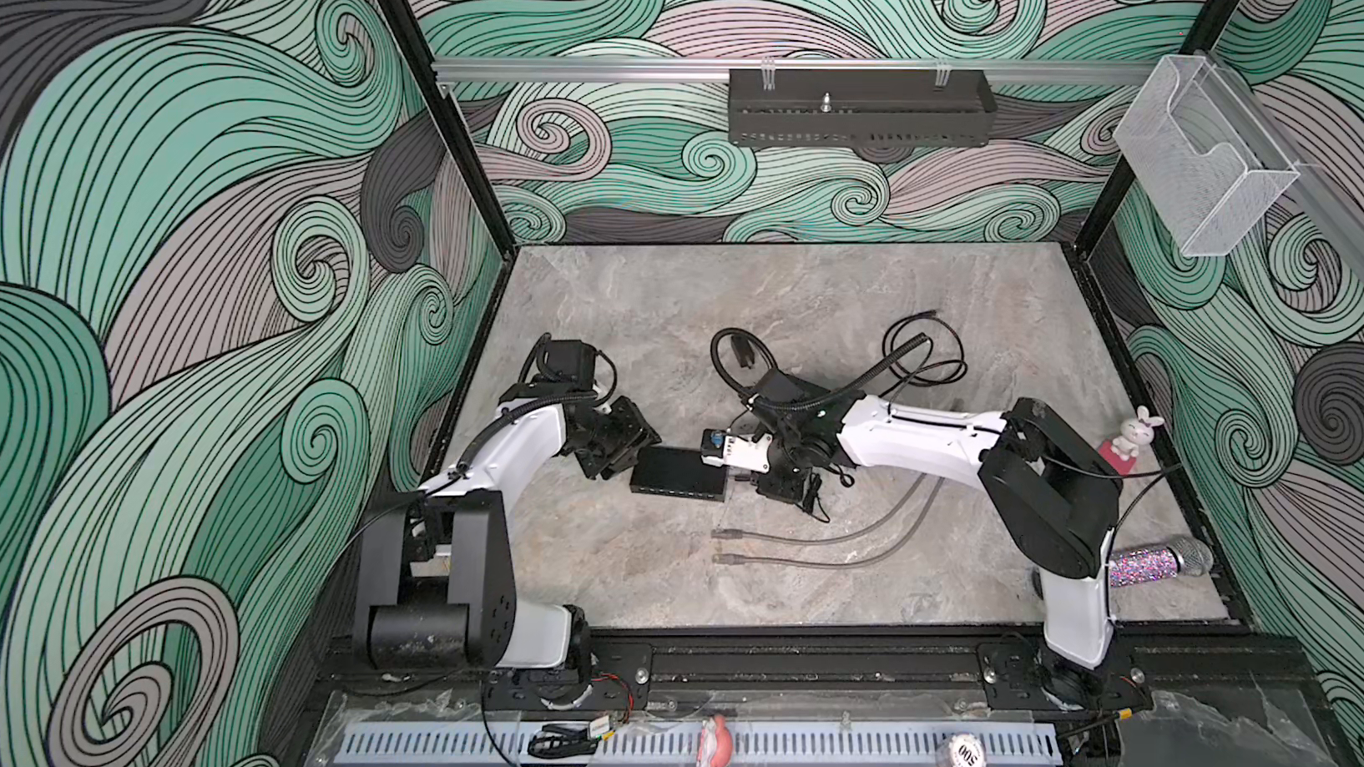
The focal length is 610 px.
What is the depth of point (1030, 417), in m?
0.520
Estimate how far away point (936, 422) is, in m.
0.579
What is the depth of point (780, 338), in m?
1.102
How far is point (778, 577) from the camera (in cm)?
83.3
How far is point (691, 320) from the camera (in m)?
1.130
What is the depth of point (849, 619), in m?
0.802
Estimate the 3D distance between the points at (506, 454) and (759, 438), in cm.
34.4
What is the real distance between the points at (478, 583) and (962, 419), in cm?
42.0
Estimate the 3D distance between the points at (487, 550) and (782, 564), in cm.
49.5
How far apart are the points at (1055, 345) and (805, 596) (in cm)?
62.5
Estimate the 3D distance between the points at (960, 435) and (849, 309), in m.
0.611
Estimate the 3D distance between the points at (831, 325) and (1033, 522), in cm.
64.9
